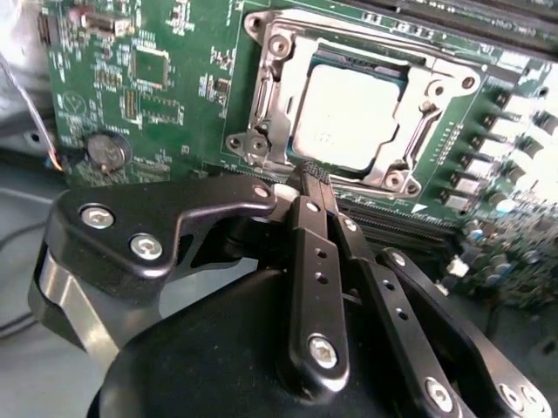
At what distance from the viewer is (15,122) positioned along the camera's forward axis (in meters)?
0.20

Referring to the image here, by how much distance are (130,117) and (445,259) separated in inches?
7.24

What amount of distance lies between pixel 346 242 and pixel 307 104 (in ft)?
0.23

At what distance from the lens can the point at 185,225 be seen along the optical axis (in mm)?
89

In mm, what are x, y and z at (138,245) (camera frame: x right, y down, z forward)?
(-30, 8, 73)

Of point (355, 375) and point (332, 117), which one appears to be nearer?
point (355, 375)

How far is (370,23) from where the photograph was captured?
0.452 ft

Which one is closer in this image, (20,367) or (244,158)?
(20,367)

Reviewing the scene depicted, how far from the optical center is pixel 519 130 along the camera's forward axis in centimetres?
15.4

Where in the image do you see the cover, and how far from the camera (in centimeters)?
(271, 97), 15.4 centimeters

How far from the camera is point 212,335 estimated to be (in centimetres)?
6.6

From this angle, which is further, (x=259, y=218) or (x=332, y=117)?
(x=332, y=117)

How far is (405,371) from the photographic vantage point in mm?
68

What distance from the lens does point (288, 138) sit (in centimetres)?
16.4

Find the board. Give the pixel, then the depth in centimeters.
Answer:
(166, 78), 16.2 centimeters

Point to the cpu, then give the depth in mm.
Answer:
(348, 117), 154 mm

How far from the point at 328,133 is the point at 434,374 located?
11.3 centimetres

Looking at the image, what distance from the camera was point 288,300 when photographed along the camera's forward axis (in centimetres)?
7.7

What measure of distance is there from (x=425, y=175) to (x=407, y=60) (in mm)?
59

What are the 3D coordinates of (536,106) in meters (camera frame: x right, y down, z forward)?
(0.113, -0.044, 0.150)
